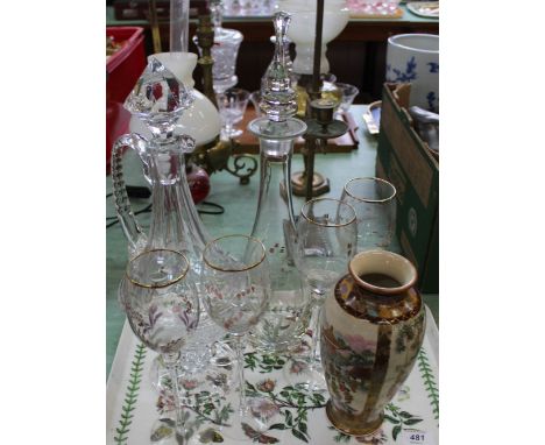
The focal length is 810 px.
[request] the satsuma vase broader than 10 cm
[reply] no
[request] Along whichever side is longest, how long is the satsuma vase? A rough figure will do.
[reply] 16 cm
[request] What would you say the width of the clear glass goblet at (x=238, y=308) is? A rough figure will do.
[reply] 5 cm
[request] How long is the clear glass goblet at (x=238, y=308) at its longest point? A rough figure will do.
[reply] 19 cm
[request] Depth to the cardboard box, please. A rough figure will do.
[reply] 101 cm
[request] i need the depth for the satsuma vase
A rough figure will do.
[reply] 69 cm
